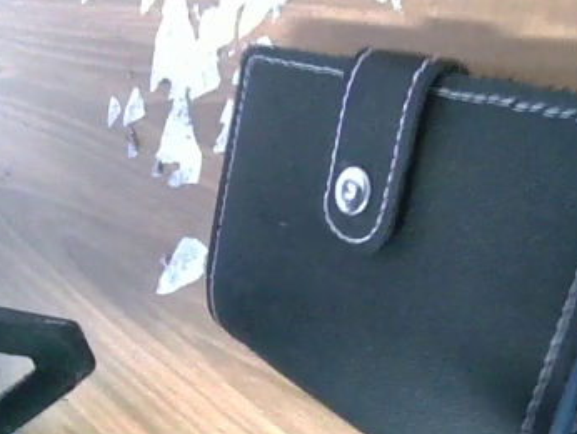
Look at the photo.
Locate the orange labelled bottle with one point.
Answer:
No orange labelled bottle in this image
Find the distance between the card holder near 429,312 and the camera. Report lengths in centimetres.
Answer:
11.9
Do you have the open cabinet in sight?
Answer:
No
